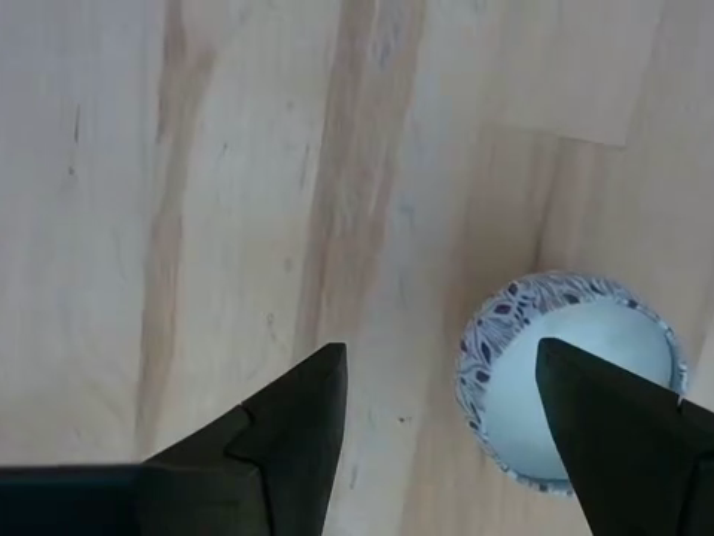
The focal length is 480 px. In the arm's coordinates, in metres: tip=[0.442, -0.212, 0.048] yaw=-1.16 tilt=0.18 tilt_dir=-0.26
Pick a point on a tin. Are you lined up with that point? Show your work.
Tin: pixel (580, 390)
Spot straight below the gripper: (407, 301)
Gap right in the picture ≈ 0.020 m
Gap up in the picture ≈ 0.003 m
Picture right, in the arm's axes = (cos(yaw), sin(yaw)) = (cos(-1.16), sin(-1.16)) = (0.399, -0.917)
Picture up, in the arm's axes = (-sin(yaw), cos(yaw)) = (0.917, 0.399)
Move = gap right × picture right + gap up × picture up = 0.020 × (0.399, -0.917) + 0.003 × (0.917, 0.399) = (0.011, -0.017) m
Goal = tip + move = (0.442, -0.212) + (0.011, -0.017) = (0.453, -0.229) m
Distance to move = √(0.011² + (-0.017)²) = 0.02025 m
Lined up (within 0.02 m)? 0.02025 ≥ 0.02, so no
